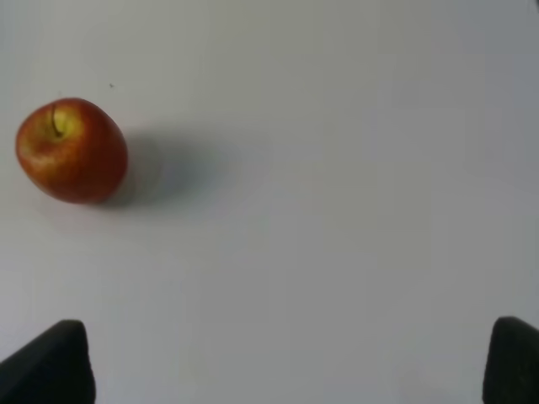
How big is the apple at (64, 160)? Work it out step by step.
True size ≈ 7.5 cm
Opposite edges: (38, 187), (109, 117)
Size in the image = √((109 - 38)² + (187 - 117)²) = 100 px
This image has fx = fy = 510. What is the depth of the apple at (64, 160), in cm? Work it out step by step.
Depth = focal length · true size / size in the image = 510 · 7.5 / 100 = 38.2 cm
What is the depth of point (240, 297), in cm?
40.9
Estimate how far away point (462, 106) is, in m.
0.472
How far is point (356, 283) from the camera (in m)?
0.410
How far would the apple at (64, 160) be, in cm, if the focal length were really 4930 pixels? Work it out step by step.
Depth = focal length · true size / size in the image = 4930 · 7.5 / 100 = 369.8 cm
